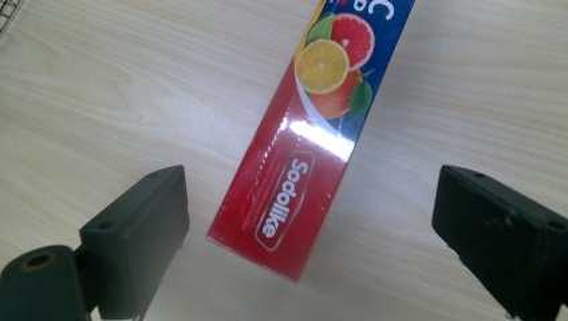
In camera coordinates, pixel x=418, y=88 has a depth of 199 mm.
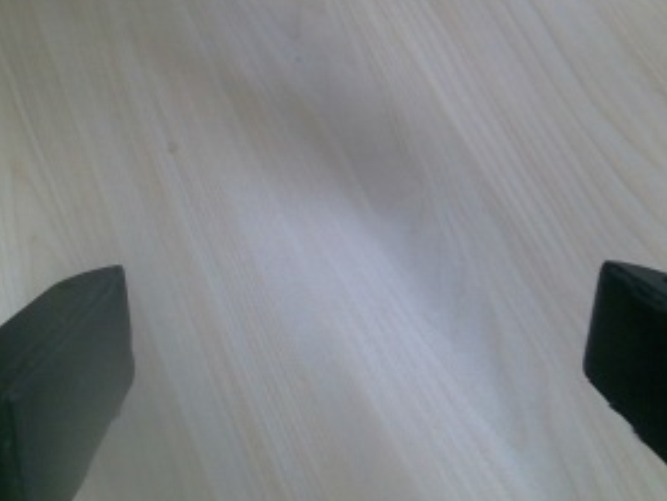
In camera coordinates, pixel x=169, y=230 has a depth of 256 mm.
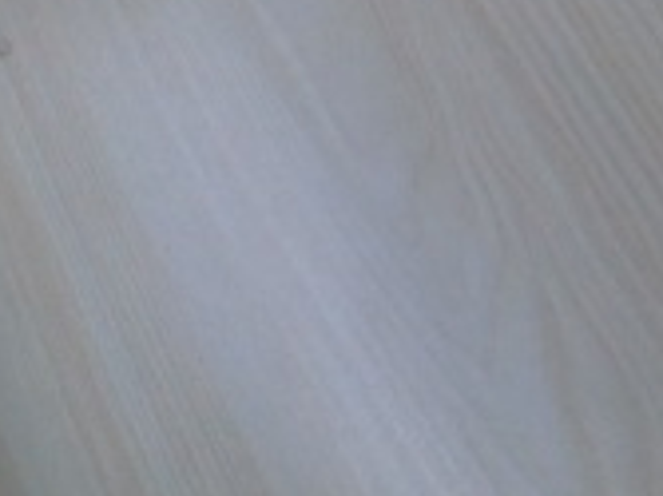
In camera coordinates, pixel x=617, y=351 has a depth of 244 mm.
